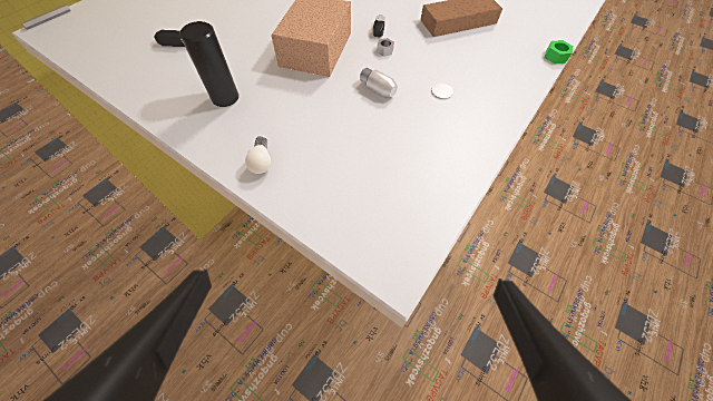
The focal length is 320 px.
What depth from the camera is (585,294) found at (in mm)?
1037

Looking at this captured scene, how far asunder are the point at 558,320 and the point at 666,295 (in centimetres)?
38.1

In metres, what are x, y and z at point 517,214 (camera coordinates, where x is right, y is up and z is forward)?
(0.589, -0.051, 1.182)

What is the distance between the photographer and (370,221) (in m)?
0.282

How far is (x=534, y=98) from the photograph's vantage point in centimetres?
36.1

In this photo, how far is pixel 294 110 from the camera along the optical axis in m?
0.348

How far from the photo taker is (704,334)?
97.9cm

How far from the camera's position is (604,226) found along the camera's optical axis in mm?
1161

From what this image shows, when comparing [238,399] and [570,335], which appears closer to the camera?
[238,399]

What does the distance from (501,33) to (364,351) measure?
2.818 ft

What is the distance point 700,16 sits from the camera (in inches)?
72.69

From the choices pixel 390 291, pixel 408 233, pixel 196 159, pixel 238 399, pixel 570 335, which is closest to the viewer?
pixel 390 291

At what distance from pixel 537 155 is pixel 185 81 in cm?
133.7

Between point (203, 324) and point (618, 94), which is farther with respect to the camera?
point (618, 94)

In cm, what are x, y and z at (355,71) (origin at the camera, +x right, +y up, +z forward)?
(-0.1, 15.2, 38.1)

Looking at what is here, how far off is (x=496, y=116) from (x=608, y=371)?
3.283 feet

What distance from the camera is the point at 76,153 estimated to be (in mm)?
1305
